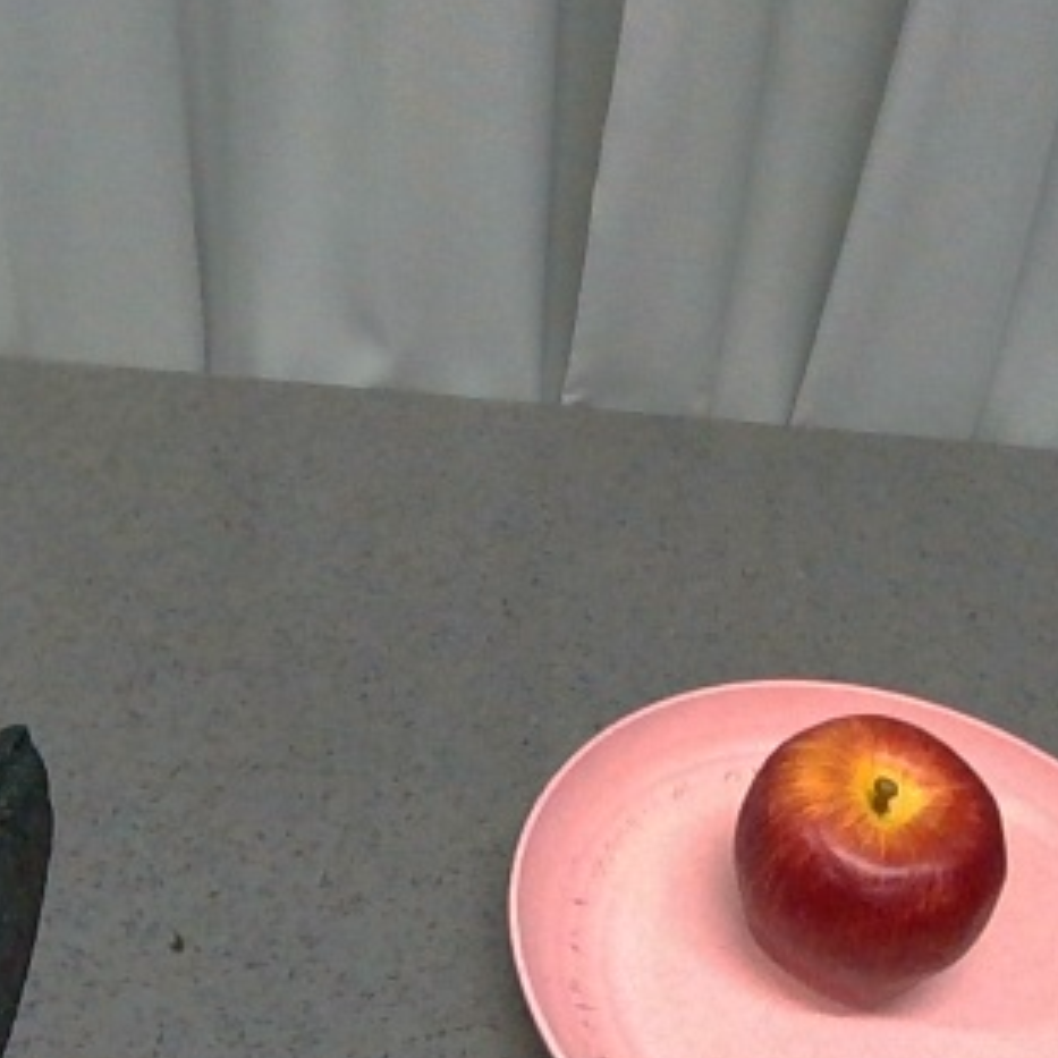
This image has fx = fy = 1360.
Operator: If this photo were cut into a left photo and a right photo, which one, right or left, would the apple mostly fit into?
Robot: right
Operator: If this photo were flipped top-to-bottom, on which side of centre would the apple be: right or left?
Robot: right
